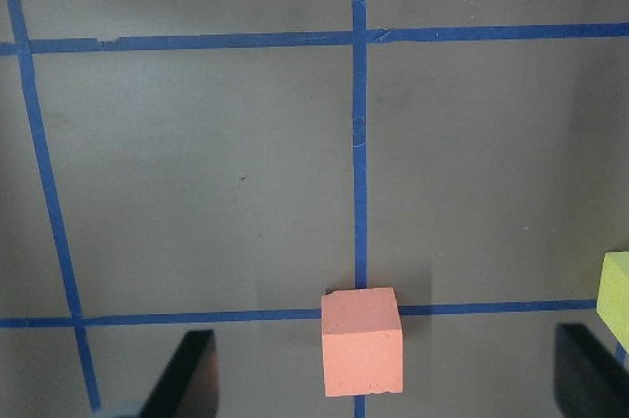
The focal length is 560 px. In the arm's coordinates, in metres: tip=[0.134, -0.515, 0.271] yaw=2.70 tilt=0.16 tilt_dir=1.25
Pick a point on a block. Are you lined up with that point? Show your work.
Block: at (360, 318)
Where the gripper would land: (349, 120)
Gap right in the picture ~ 0.004 m
Gap up in the picture ~ -0.152 m
Picture right, in the arm's axes = (cos(yaw), sin(yaw)) = (cos(2.70), sin(2.70)) = (-0.904, 0.427)
Picture up, in the arm's axes = (-sin(yaw), cos(yaw)) = (-0.427, -0.904)
Move = gap right * picture right + gap up * picture up = 0.004 * (-0.904, 0.427) + (-0.152) * (-0.427, -0.904) = (0.061, 0.139) m
New position = tip + move = (0.134, -0.515) + (0.061, 0.139) = (0.195, -0.376) m
Distance to move = sqrt(0.061**2 + 0.139**2) = 0.152 m
Lined up (within 0.02 m)? 0.152 >= 0.02, so no
